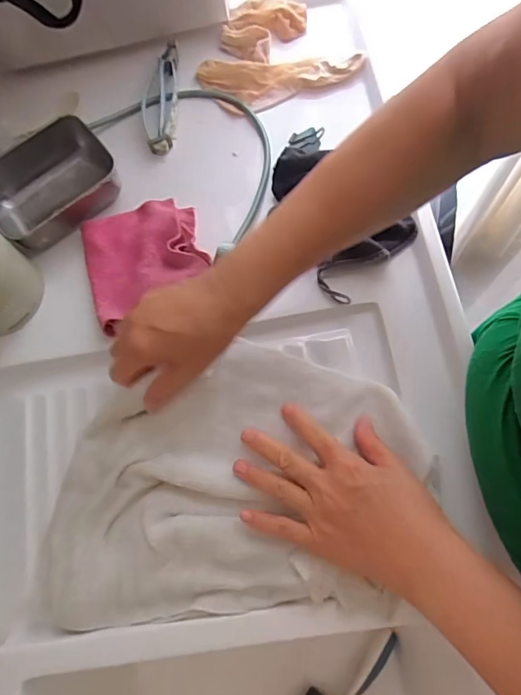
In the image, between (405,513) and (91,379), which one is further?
(91,379)

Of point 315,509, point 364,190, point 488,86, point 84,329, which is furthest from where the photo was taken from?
point 84,329

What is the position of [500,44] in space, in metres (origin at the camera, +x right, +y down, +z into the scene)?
(0.134, -0.169, 0.260)

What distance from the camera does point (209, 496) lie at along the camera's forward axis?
1.339 feet

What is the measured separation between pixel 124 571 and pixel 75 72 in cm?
58.2

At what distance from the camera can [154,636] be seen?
0.385 meters

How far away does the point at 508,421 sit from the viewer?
1.062 ft

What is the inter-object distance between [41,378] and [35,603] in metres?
0.202

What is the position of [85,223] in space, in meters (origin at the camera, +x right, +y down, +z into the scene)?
(-0.182, -0.129, 0.485)

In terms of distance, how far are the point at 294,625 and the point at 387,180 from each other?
35.1 centimetres

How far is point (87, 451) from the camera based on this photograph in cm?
42.7

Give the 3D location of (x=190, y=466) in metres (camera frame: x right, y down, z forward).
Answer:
(-0.062, 0.105, 0.412)

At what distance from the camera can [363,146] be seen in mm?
316

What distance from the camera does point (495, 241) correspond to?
1.388 m

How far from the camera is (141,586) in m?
0.394

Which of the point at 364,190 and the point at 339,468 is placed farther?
the point at 339,468

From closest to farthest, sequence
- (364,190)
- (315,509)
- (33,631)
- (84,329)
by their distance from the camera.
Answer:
(364,190) → (315,509) → (33,631) → (84,329)

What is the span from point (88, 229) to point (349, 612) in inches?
17.03

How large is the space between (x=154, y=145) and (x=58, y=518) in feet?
1.283

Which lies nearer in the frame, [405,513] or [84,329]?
[405,513]

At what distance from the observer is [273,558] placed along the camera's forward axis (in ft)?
1.257

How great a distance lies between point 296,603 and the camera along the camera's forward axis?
0.383 meters

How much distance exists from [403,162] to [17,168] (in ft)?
1.356
